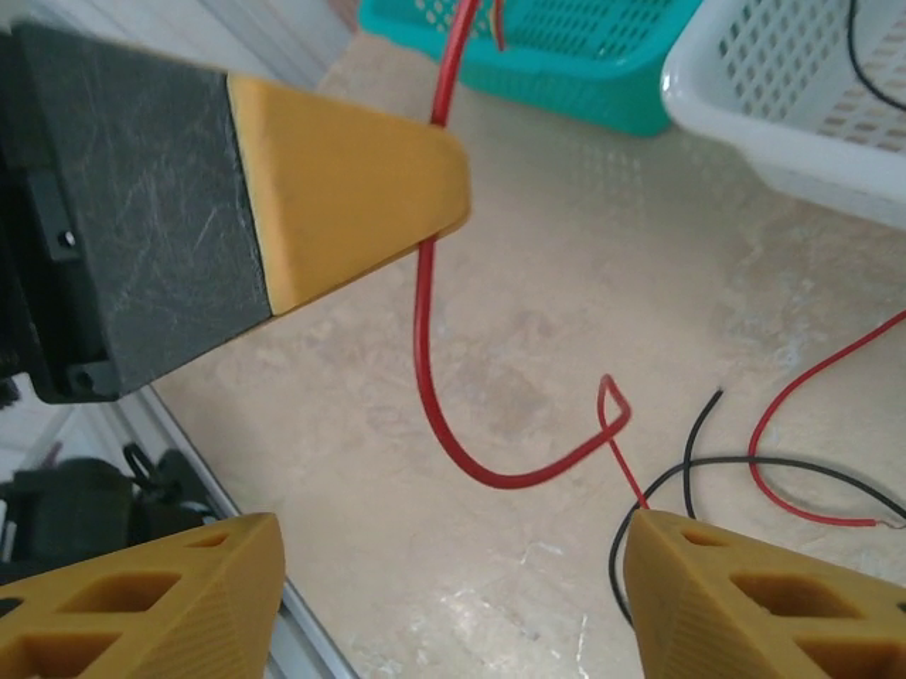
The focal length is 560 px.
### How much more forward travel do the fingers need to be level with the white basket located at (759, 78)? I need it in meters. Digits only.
0.258

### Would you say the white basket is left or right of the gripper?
right

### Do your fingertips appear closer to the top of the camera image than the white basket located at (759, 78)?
no

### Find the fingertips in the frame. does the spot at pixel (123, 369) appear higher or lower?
higher

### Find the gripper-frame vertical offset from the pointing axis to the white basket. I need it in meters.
up 0.063

